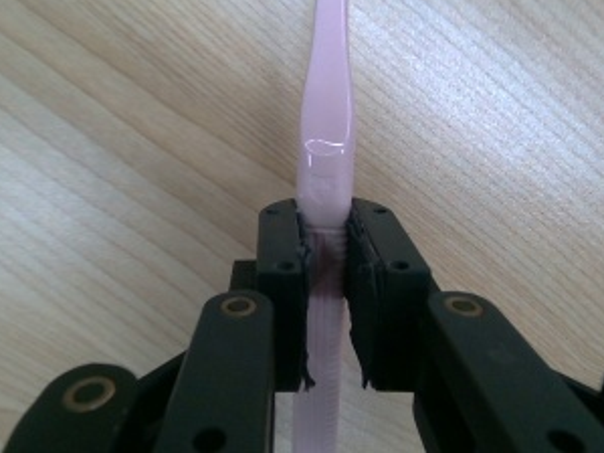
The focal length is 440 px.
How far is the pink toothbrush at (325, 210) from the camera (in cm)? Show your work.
True size: about 1.1 cm
Edges: (300, 209), (348, 211)
Apparent size = sqrt((348 - 300)^2 + (211 - 209)^2) = 48 px
Depth = focal length * true size / apparent size = 440 * 1.1 / 48 = 10.1 cm
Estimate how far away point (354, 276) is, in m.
0.09
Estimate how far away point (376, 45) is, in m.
0.12
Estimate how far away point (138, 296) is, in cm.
14.4
